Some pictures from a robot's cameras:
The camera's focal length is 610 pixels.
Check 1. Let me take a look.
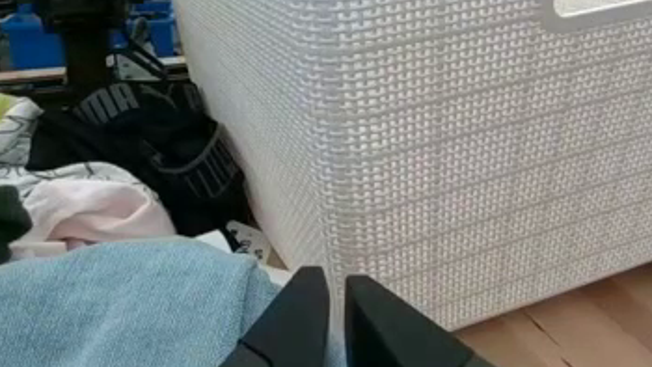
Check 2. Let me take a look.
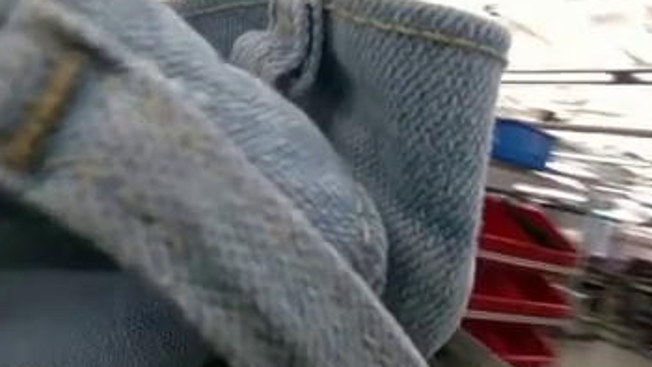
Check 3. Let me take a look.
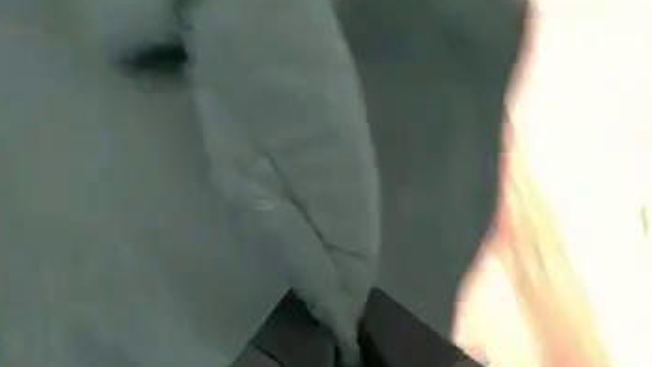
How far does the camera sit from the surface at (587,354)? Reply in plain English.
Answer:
The surface at (587,354) has a depth from the camera of 35.1 cm.
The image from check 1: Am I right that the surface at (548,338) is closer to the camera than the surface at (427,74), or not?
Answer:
Nope.
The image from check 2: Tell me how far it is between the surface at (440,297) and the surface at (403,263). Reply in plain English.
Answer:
A string stretched from the surface at (440,297) to the surface at (403,263) would measure 0.7 cm.
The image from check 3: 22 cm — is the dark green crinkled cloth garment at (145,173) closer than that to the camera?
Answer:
Nope.
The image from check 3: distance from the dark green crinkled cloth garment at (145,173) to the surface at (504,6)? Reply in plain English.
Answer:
As the crow flies, the dark green crinkled cloth garment at (145,173) to the surface at (504,6) is 22.3 cm.
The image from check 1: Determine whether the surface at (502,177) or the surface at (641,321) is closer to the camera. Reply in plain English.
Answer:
Measured from the camera, the closer of the surface at (502,177) and the surface at (641,321) is the surface at (502,177).
